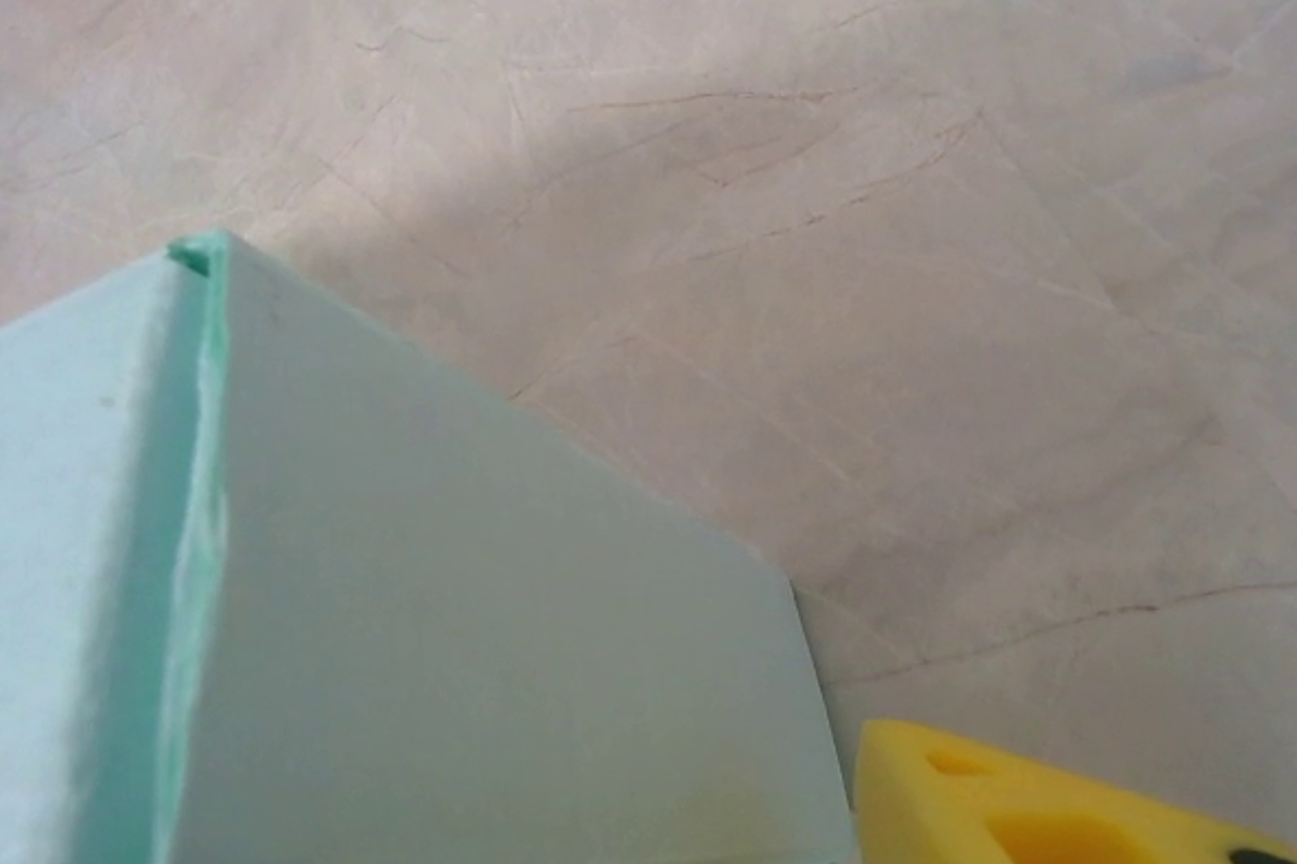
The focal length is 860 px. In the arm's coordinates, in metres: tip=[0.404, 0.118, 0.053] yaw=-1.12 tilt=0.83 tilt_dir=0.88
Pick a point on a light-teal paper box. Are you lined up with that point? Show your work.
Light-teal paper box: pixel (289, 515)
Going straight down, the gripper lands at: (690, 766)
Gap right in the image ≈ -0.003 m
Gap up in the image ≈ 0.018 m
Image right, in the arm's axes = (cos(yaw), sin(yaw)) = (cos(-1.12), sin(-1.12)) = (0.436, -0.900)
Image up, in the arm's axes = (-sin(yaw), cos(yaw)) = (0.900, 0.436)
Move = gap right · image right + gap up · image up = -0.003 · (0.436, -0.900) + 0.018 · (0.900, 0.436) = (0.015, 0.011) m
Goal = tip + move = (0.404, 0.118) + (0.015, 0.011) = (0.419, 0.129) m
Length of the move = √(0.015² + 0.011²) = 0.019 m
Lined up (within 0.02 m)? 0.019 < 0.02, so yes
